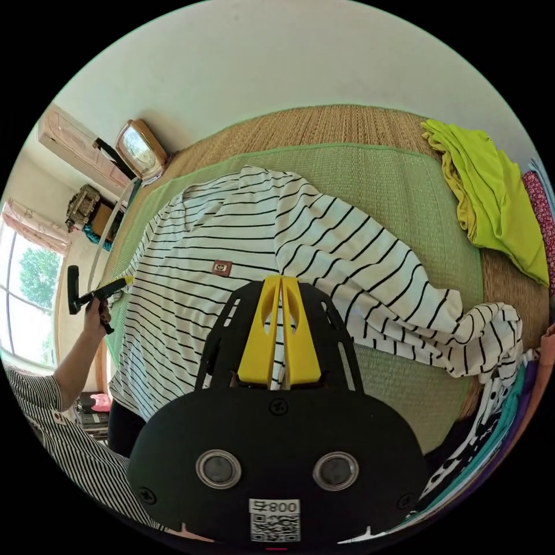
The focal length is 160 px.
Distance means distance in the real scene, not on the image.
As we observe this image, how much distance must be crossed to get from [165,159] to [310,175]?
2.569 feet

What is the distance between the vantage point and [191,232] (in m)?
0.295

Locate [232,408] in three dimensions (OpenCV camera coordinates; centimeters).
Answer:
(-1.6, 4.2, 4.3)

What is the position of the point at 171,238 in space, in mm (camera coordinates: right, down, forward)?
(-258, -103, 331)

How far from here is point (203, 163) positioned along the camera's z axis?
0.394 metres

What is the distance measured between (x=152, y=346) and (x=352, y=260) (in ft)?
1.284

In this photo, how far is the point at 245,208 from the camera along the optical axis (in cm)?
25.8

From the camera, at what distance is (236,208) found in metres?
0.265

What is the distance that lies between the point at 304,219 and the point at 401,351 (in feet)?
0.642

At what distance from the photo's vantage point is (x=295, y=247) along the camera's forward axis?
7.94 inches

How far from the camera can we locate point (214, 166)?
35.5 centimetres

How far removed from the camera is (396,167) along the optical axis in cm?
18.3

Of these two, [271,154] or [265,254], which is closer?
[265,254]

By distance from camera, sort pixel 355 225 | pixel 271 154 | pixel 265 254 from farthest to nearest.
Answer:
pixel 271 154, pixel 265 254, pixel 355 225

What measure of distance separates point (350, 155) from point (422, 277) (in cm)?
23.5

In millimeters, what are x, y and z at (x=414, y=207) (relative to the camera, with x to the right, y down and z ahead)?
(186, -101, 162)

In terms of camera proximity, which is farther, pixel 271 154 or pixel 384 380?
pixel 271 154

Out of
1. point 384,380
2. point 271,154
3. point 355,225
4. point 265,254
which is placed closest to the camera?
point 384,380

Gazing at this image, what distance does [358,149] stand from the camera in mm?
215

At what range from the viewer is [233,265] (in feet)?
0.783

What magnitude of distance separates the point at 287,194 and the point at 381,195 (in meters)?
0.141

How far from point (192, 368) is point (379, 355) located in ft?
0.855

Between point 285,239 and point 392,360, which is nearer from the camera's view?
point 392,360
